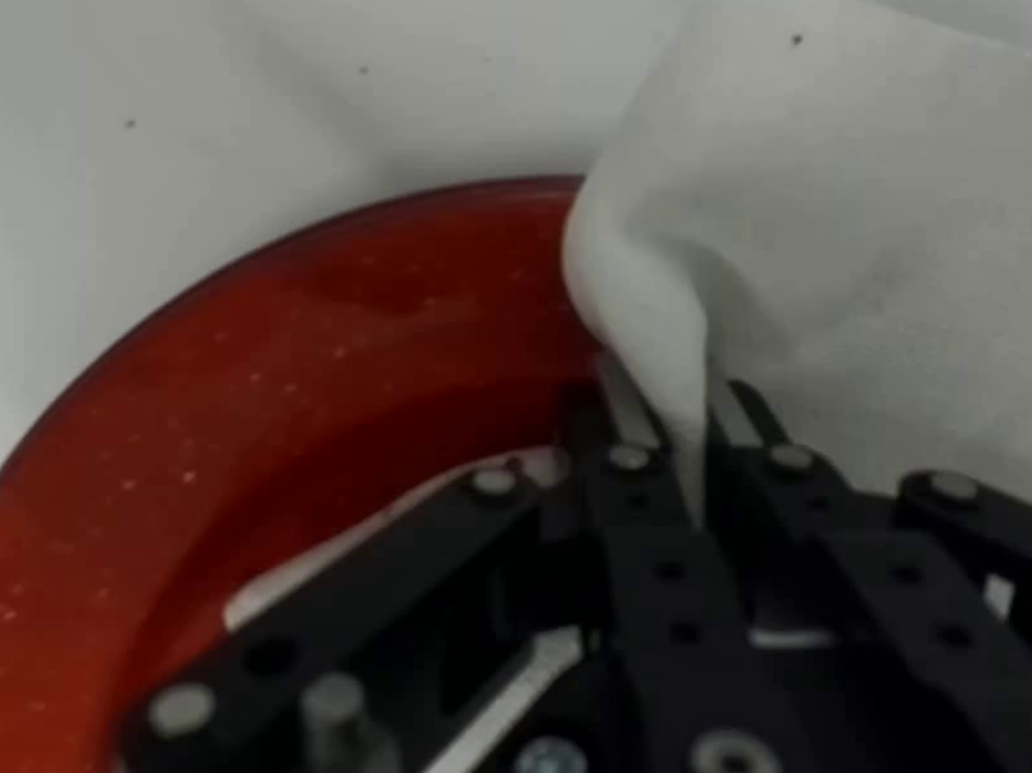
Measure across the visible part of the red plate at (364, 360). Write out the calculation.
True size ≈ 5.4 cm
Edges: (126, 339), (287, 556)
Size in the image = √((287 - 126)² + (556 - 339)²) = 270 px
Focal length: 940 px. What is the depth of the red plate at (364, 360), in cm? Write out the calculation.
Depth = focal length × true size / size in the image = 940 × 5.4 / 270 = 18.8 cm
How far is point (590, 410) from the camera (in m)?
0.16
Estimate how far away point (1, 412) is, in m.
0.20
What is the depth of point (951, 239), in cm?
16.9
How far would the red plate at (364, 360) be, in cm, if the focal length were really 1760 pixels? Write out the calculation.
Depth = focal length × true size / size in the image = 1760 × 5.4 / 270 = 35.2 cm
